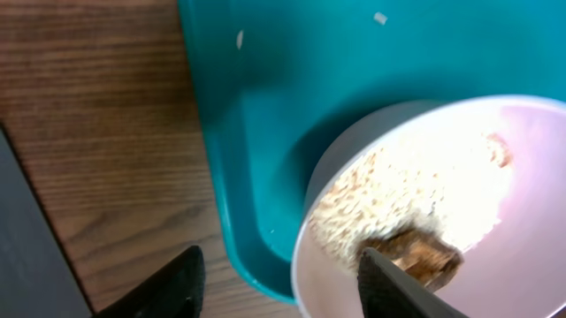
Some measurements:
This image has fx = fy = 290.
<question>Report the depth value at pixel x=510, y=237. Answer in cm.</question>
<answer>12.8 centimeters</answer>
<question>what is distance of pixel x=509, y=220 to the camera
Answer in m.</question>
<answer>0.128 meters</answer>
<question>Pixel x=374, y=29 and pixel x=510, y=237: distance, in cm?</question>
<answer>11.1 centimeters</answer>
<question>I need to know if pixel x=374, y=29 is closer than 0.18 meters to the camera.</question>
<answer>yep</answer>
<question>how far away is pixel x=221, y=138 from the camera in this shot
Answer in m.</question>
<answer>0.129 meters</answer>
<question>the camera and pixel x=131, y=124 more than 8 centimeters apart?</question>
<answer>yep</answer>
